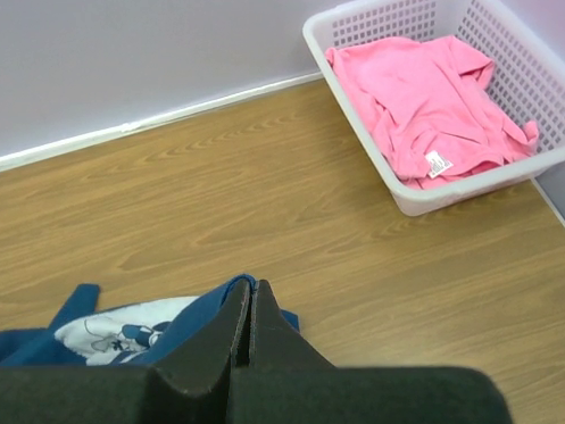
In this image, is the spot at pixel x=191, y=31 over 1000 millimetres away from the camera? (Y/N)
N

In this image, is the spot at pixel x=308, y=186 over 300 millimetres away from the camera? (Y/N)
Y

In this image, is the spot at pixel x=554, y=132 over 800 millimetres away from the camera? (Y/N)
N

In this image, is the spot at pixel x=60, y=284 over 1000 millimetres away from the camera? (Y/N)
N

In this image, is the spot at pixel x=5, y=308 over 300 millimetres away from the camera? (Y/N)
Y

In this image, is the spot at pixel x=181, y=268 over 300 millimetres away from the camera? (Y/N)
Y

